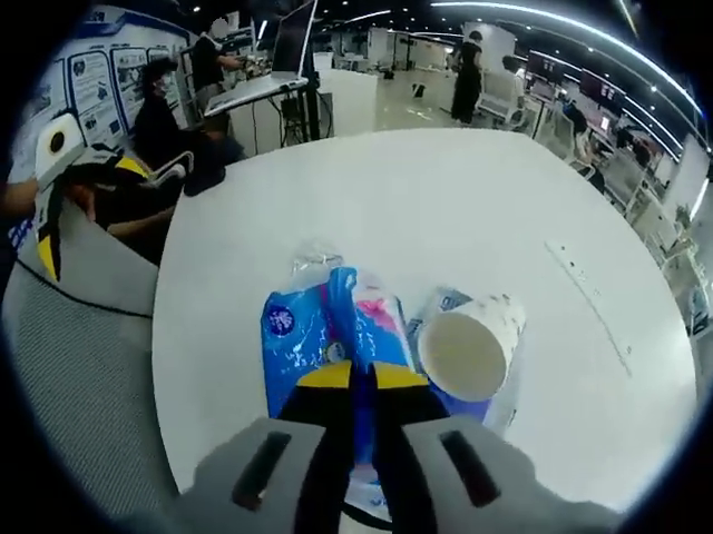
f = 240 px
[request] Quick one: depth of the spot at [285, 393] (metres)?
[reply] Its depth is about 0.11 metres.
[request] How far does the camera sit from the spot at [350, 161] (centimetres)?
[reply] 42 centimetres.
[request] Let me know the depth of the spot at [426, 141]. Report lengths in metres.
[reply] Its depth is about 0.50 metres.
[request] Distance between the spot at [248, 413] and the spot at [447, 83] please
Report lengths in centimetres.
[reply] My estimate is 454 centimetres.
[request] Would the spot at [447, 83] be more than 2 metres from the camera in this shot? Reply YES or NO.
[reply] YES
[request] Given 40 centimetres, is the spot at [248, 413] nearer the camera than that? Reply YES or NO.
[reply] YES
